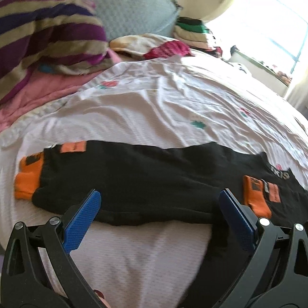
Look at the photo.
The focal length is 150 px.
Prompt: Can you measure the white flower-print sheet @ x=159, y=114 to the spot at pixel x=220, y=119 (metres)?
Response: It's about 0.19 meters.

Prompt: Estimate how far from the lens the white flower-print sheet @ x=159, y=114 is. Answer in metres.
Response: 0.32 meters or so.

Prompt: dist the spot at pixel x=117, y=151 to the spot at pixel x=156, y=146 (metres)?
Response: About 0.07 meters.

